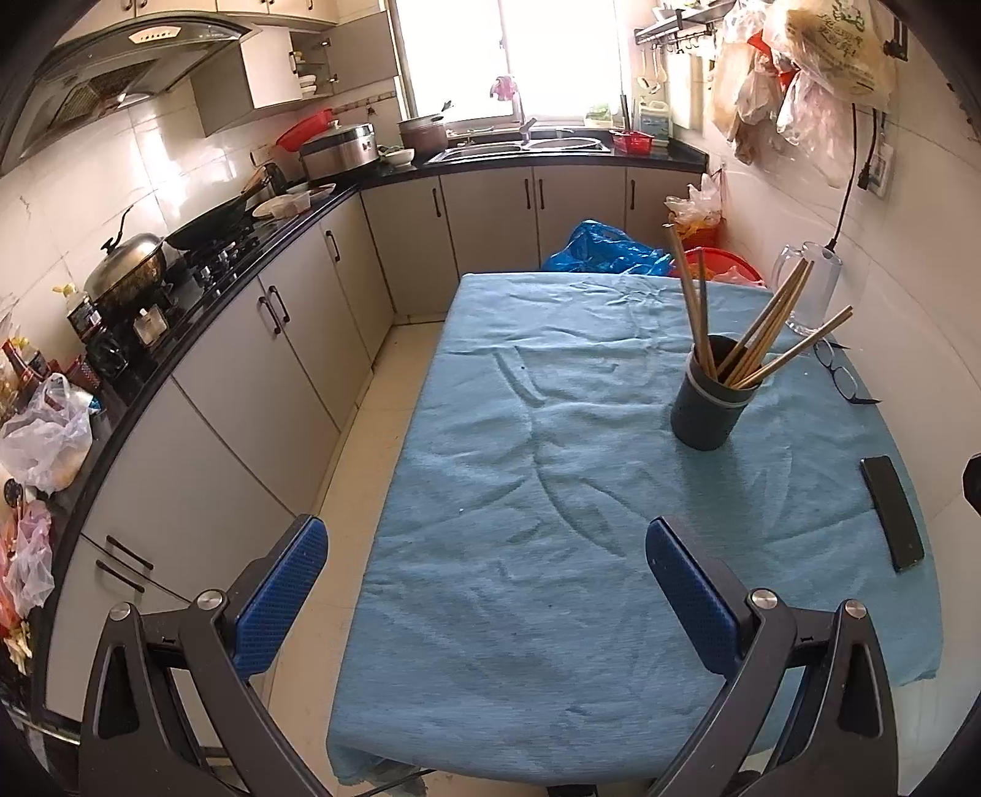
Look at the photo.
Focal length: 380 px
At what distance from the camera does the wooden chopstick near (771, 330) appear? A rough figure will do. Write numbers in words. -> Twenty-nine centimetres.
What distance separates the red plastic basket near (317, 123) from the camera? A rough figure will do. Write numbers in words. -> One hundred twenty-five centimetres.
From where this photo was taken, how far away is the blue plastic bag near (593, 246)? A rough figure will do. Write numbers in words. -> Ninety-two centimetres.
